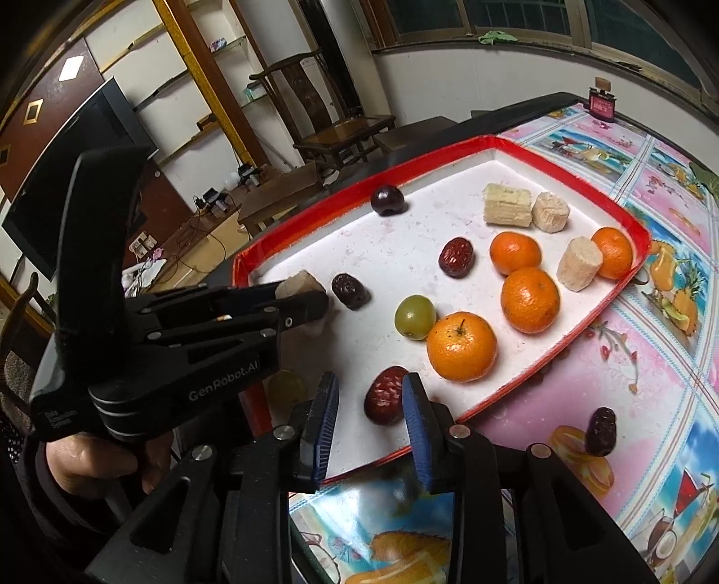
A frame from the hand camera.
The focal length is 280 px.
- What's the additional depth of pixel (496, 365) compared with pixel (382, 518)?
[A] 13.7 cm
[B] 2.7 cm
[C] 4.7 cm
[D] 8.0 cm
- B
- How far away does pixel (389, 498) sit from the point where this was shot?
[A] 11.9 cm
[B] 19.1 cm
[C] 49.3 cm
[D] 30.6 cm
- A
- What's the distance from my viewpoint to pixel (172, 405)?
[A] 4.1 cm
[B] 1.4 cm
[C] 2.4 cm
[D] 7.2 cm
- D
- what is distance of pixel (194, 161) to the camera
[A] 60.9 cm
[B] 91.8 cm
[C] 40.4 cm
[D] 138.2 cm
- D
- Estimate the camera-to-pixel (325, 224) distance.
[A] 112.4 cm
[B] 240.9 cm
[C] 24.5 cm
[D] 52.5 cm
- C
